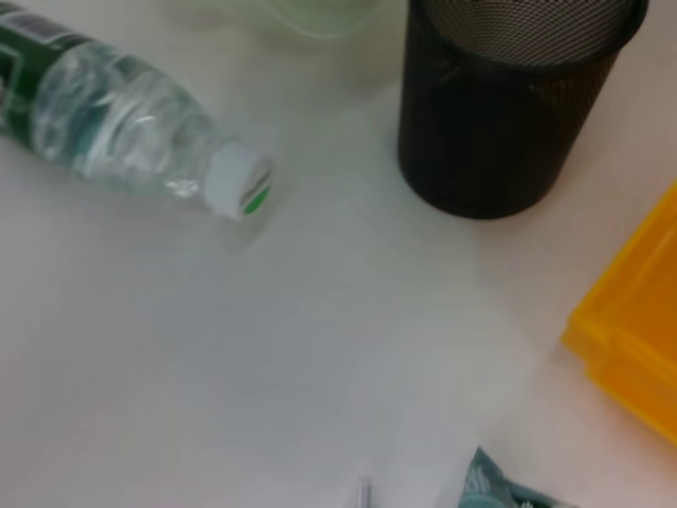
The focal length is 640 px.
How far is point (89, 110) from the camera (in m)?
0.274
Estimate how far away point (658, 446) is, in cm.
25.3
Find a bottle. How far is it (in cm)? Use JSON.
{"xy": [90, 108], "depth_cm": 27.4}
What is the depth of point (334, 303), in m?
0.285
